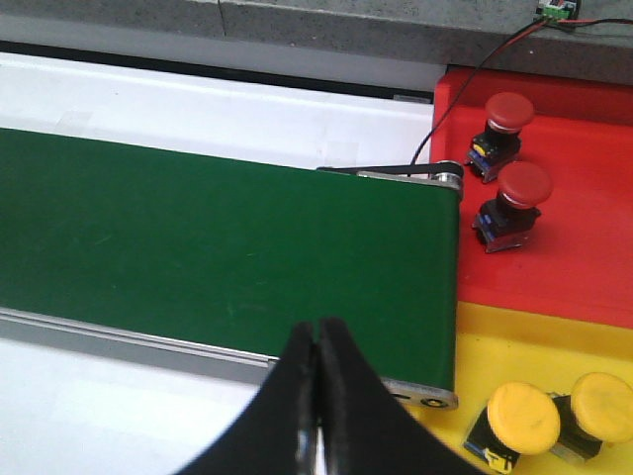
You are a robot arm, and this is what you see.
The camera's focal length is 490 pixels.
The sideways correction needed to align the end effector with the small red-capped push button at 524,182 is 14.8 centimetres right.
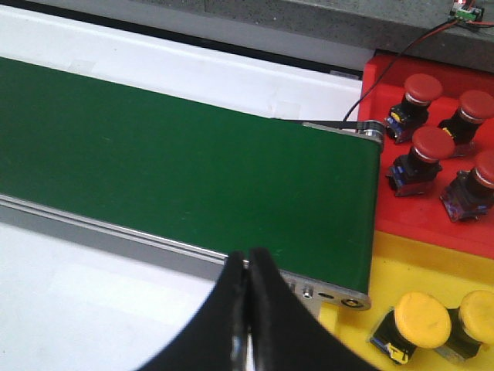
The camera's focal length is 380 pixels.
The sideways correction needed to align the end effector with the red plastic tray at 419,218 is 17.5 centimetres right.
